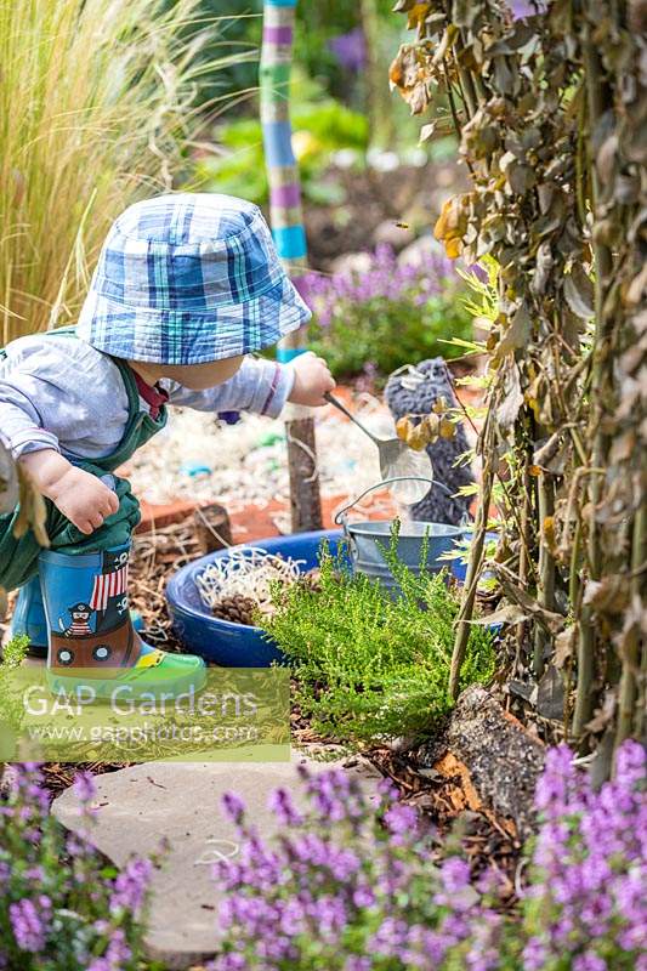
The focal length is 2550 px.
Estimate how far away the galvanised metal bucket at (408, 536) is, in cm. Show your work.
Edge pixels: (353, 569), (459, 527)
Actual size ≈ 25.0 cm
Size in the image = √((459 - 353)² + (569 - 527)²) = 114 px
Distance from the camera = focal length · actual size / size in the image = 2550 · 25.0 / 114 = 559.2 cm
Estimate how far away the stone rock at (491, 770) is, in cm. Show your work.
Edge pixels: (426, 745), (532, 828)
Actual size ≈ 20.5 cm
Size in the image = √((532 - 426)² + (828 - 745)²) = 135 px
Distance from the camera = focal length · actual size / size in the image = 2550 · 20.5 / 135 = 387.2 cm
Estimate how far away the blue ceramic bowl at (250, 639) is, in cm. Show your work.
Edge pixels: (180, 643), (342, 532)
Actual size ≈ 41.2 cm
Size in the image = √((342 - 180)² + (643 - 532)²) = 196 px
Distance from the camera = focal length · actual size / size in the image = 2550 · 41.2 / 196 = 536.0 cm
